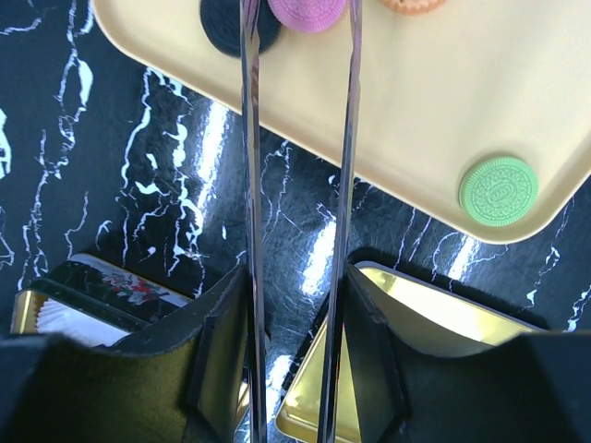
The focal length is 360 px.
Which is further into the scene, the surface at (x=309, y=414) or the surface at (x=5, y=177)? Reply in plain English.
Ranking the surface at (x=309, y=414) and the surface at (x=5, y=177) by depth, the farther comes out as the surface at (x=309, y=414).
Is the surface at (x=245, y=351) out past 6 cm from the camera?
Yep
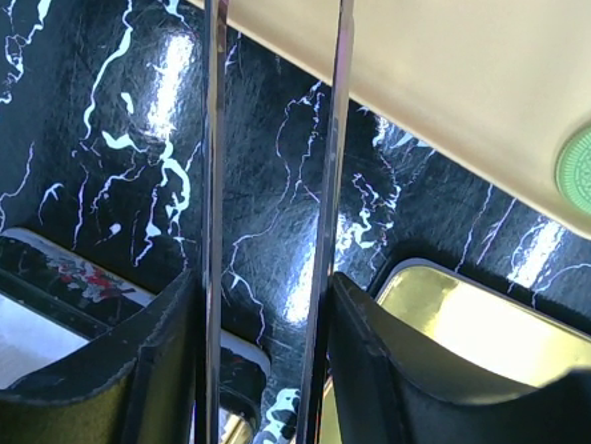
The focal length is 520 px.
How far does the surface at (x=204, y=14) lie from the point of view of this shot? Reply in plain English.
The z-distance from the camera to the surface at (x=204, y=14) is 22.4 cm.
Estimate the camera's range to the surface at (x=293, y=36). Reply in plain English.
From the viewpoint of this photo, the surface at (x=293, y=36) is 23.2 cm away.
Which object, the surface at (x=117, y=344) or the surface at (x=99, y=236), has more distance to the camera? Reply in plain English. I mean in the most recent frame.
Between the surface at (x=117, y=344) and the surface at (x=99, y=236), the more distant from the lens is the surface at (x=99, y=236).
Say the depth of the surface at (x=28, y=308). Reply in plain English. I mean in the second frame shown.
Along the camera's viewing axis, the surface at (x=28, y=308) is 23.3 cm out.
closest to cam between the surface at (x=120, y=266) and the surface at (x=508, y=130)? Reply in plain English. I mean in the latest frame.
Weighing the surface at (x=120, y=266) against the surface at (x=508, y=130) for camera distance, the nearer is the surface at (x=508, y=130).
